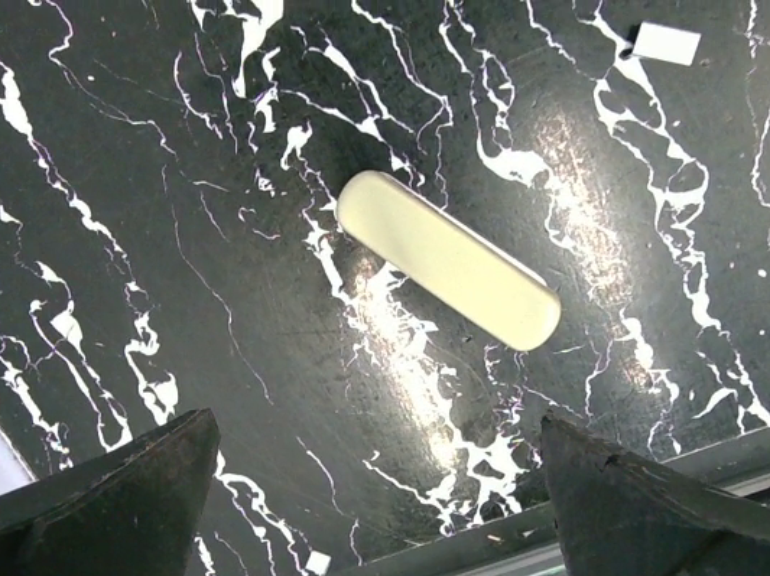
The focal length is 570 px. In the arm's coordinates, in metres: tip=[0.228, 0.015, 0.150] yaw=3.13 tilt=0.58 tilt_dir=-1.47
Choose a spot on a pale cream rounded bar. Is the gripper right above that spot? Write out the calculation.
Pale cream rounded bar: pixel (439, 253)
Where the gripper would land: (397, 311)
Offset right in the image ≈ 0.018 m
Offset up in the image ≈ 0.034 m
Image right, in the arm's axes = (cos(yaw), sin(yaw)) = (cos(3.13), sin(3.13)) = (-1.000, 0.012)
Image up, in the arm's axes = (-sin(yaw), cos(yaw)) = (-0.012, -1.000)
Move = offset right × image right + offset up × image up = 0.018 × (-1.000, 0.012) + 0.034 × (-0.012, -1.000) = (-0.018, -0.034) m
Target = tip + move = (0.228, 0.015) + (-0.018, -0.034) = (0.210, -0.019) m
Length of the move = √((-0.018)² + (-0.034)²) = 0.038 m
Lined up (within 0.02 m)? 0.038 ≥ 0.02, so no
